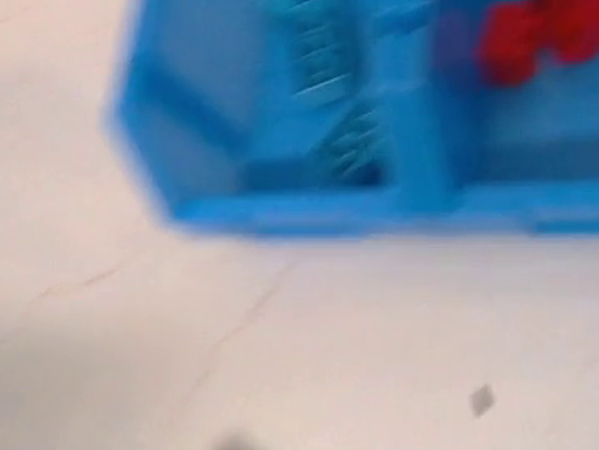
Measure how far the containers near x=277, y=202 and point x=76, y=143 are from each other.
a) 23.7cm
b) 51.2cm
a
Estimate the camera's range to the containers near x=277, y=202.
a) 22.8cm
b) 34.1cm
c) 76.3cm
d) 51.0cm
b
distance from camera to point x=479, y=235?
a) 59.0cm
b) 34.5cm
b
How far is point x=225, y=7 from me, looking through this camera?
a) 19.1cm
b) 89.7cm
c) 194.6cm
d) 41.4cm
d
Tell me the distance from the viewpoint to point x=275, y=60.
a) 21.4cm
b) 44.2cm
b
